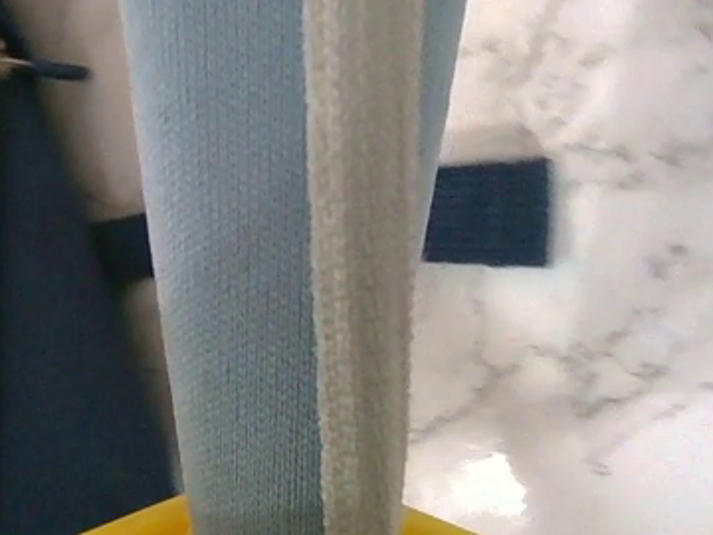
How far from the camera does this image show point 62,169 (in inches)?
10.63

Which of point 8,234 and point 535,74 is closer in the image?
point 535,74

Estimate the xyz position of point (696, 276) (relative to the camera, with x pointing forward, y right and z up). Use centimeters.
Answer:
(15.6, 6.5, -0.2)

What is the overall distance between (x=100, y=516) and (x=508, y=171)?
0.154m

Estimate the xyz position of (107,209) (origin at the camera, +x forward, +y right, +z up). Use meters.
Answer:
(0.293, -0.096, 0.023)

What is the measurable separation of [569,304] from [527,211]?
22 mm

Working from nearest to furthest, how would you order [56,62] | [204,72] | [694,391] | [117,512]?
[204,72], [694,391], [117,512], [56,62]

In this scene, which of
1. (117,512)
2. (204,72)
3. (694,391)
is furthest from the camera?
(117,512)

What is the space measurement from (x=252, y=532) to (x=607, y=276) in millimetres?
124

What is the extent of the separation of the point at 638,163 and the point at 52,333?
176 mm

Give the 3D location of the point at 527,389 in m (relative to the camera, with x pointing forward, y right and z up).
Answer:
(0.181, 0.038, -0.027)

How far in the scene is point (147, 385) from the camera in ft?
0.882

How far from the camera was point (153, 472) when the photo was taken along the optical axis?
24.4 centimetres

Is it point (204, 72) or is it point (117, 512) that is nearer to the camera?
point (204, 72)

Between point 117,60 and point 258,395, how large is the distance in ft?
0.841

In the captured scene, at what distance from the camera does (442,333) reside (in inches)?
7.68

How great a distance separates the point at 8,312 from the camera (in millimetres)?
231

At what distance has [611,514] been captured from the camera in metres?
0.170

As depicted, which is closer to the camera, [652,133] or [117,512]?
[652,133]

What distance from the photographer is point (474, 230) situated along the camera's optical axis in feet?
0.607

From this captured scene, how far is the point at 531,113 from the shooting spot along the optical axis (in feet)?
0.578

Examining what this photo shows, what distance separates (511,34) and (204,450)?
143mm

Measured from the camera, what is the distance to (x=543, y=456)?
0.179m
